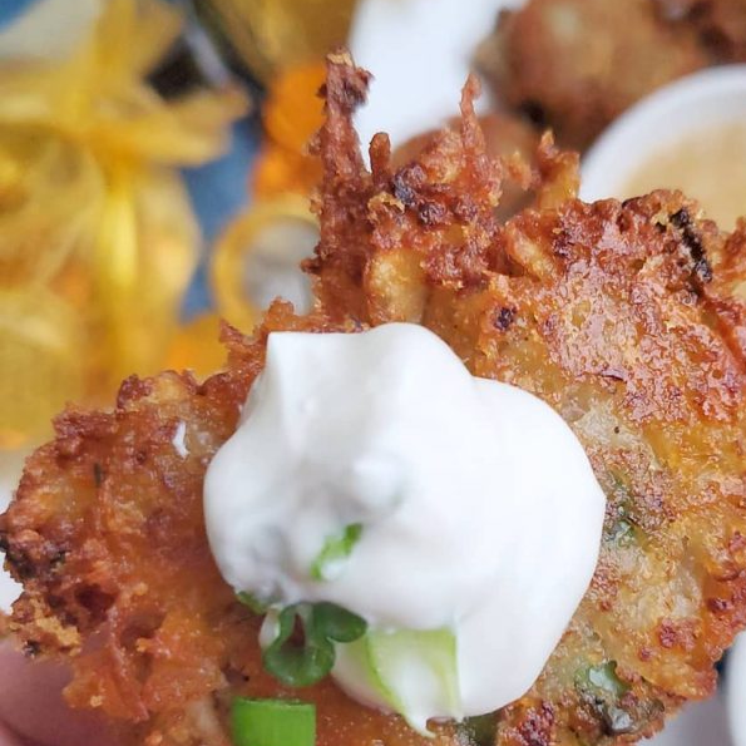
**Question:** Measured from the camera, is pixel (335, 418) farther than pixel (260, 159)?
A. Yes
B. No
**Answer:** B.

**Question:** Does pixel (118, 62) appear closer to the camera than the sliced green onion at (410, 657) in this picture?
A. Yes
B. No
**Answer:** B.

**Question:** Depth of the sour cream dollop at (408, 512) from the viewer?
A. 6.8 inches
B. 13.8 inches
C. 9.7 inches
**Answer:** A.

**Question:** How far into the scene is pixel (276, 546), counting from the camera?
A. 14.8 inches
B. 6.9 inches
**Answer:** B.

